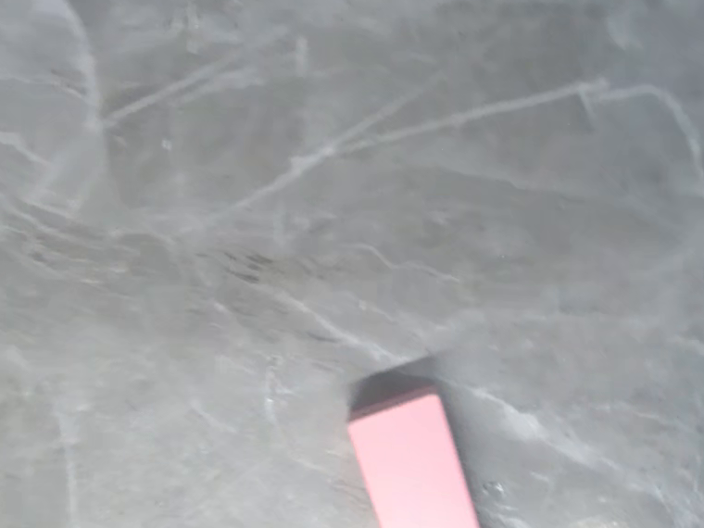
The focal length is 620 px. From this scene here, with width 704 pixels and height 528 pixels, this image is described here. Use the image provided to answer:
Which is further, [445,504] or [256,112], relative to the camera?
[256,112]

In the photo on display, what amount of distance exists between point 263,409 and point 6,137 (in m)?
0.114

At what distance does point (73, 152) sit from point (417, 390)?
0.129 m

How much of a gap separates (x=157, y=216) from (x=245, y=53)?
2.15 inches

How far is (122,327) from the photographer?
204 mm

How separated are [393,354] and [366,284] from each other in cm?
2.3

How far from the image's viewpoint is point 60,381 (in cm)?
20.5

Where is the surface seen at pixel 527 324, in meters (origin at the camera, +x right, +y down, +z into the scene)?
(0.056, 0.019, 0.197)

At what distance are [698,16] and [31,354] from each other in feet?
0.759

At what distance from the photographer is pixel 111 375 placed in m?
0.204

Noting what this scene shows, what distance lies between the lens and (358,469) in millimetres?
198

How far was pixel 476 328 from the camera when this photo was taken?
19.7 cm

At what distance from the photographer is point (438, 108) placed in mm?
200

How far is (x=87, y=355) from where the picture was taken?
20.4 centimetres

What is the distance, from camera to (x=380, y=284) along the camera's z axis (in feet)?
0.654

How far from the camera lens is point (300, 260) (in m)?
0.201

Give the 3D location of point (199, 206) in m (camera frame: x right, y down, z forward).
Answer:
(-0.048, -0.016, 0.203)

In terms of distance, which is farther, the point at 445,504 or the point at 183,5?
the point at 183,5

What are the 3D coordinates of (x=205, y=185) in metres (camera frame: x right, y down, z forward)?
(-0.046, -0.022, 0.203)
